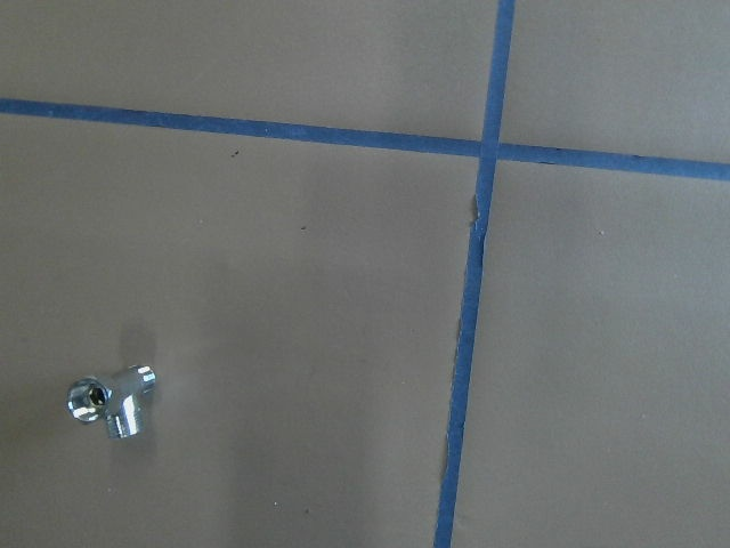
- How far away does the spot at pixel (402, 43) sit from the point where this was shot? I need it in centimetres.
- It's 33.4 centimetres away.
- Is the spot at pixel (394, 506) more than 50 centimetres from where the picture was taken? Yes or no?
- no
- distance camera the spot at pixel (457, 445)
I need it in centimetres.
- It's 32.9 centimetres away.
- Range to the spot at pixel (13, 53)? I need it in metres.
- The spot at pixel (13, 53) sits about 0.354 metres away.
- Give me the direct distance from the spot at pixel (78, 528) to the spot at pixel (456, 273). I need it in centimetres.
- Straight line: 30.0 centimetres.
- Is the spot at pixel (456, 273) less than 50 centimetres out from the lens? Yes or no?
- yes
